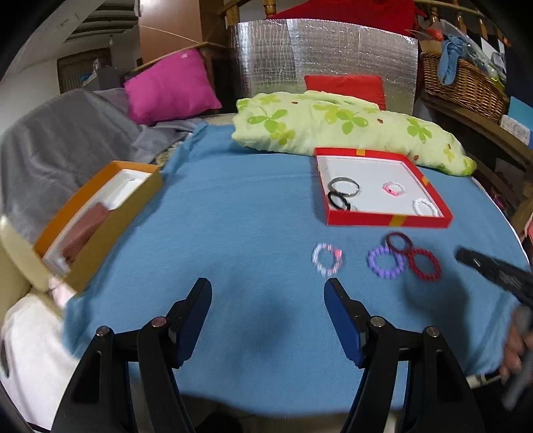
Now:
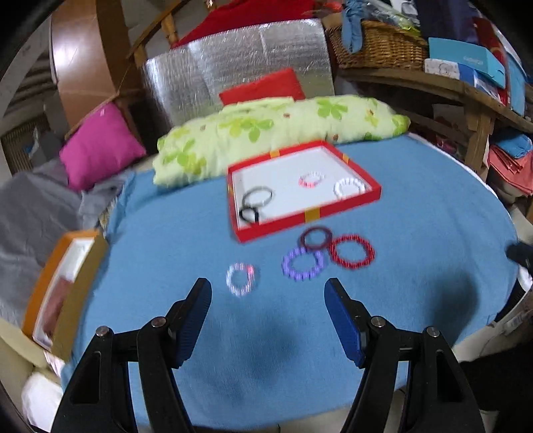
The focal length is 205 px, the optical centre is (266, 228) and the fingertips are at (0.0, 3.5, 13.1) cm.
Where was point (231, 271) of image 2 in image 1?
[318, 249]
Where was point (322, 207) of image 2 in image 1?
[404, 217]
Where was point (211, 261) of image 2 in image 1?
[294, 232]
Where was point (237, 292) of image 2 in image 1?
[323, 271]
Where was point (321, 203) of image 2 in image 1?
[402, 213]
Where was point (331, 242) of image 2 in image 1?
[410, 251]
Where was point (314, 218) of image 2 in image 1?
[396, 224]
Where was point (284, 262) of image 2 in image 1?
[369, 256]
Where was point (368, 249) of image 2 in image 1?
[437, 268]
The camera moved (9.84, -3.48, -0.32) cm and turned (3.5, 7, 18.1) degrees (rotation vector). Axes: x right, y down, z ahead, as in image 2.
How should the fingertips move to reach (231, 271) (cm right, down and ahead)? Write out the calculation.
Same point in image 1: (318, 249)
Lens distortion: small
With the camera's turn undone = (318, 249) rotated by (-3.5, -7, -18.1) degrees = (298, 248)
Shift in x = 298 − 231 = 67 px
Pixels from centre = 298 − 266 = 32 px
Depth = (focal length × move right − pixels from centre × move ahead) ÷ shift = (205 × 9.84 − 32 × (-0.32)) ÷ 67 = (2017.2 − (-10.24)) ÷ 67 = 2027.44 ÷ 67 = 30.3 cm
Right of the camera ≈ -5.3 cm
Down from the camera ≈ 6.5 cm
From the fingertips = (right, down, depth) − fingertips = (-5.3, 6.5, 30.3) − (0.0, 3.5, 13.1) = (-5.3, 3.0, 17.2) cm
Between the fingers? no
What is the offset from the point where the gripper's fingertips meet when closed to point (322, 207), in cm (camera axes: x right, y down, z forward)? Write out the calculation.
Same point in image 1: (404, 217)
Lens distortion: too large to triangulate
Depth ≈ 31.7 cm
Right of the camera ≈ 9.0 cm
Down from the camera ≈ -3.4 cm
From the fingertips = (right, down, depth) − fingertips = (9.0, -3.4, 31.7) − (0.0, 3.5, 13.1) = (9.0, -6.9, 18.6) cm
Between the fingers? no
